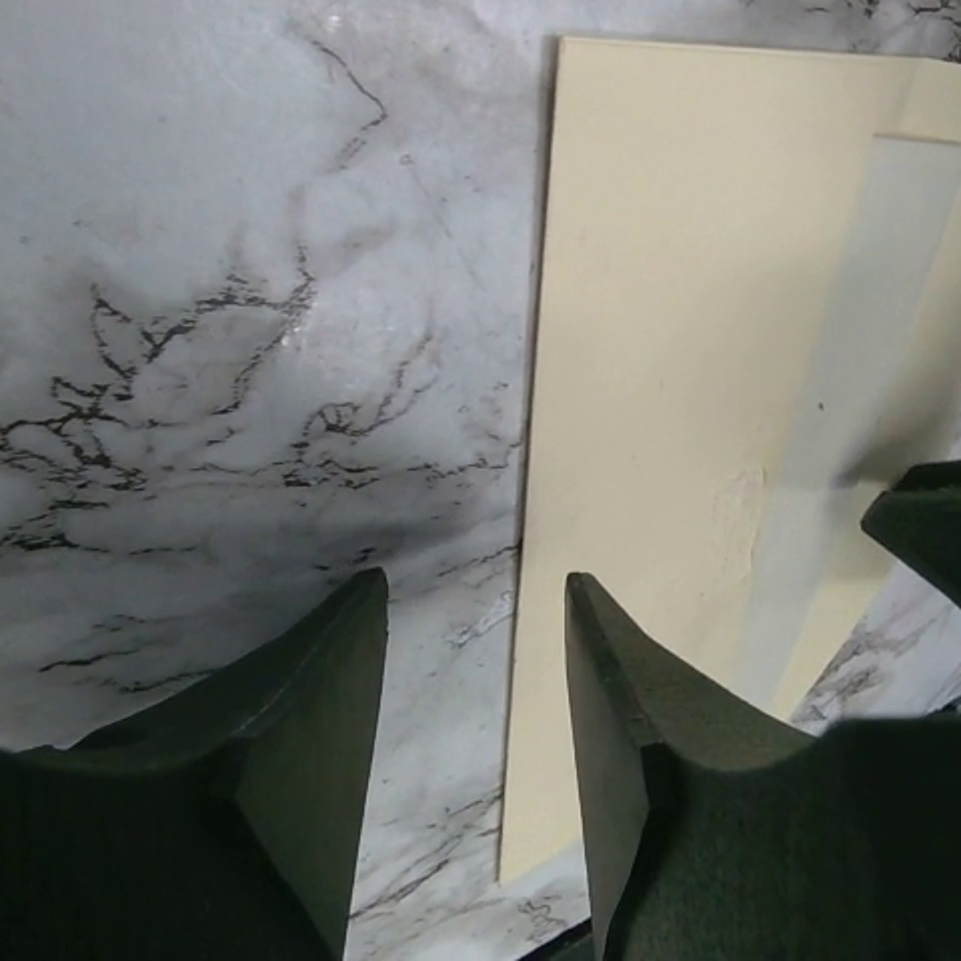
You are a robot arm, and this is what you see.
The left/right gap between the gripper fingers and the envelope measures 6.5 centimetres right.
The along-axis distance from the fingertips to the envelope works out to 6.5 centimetres.
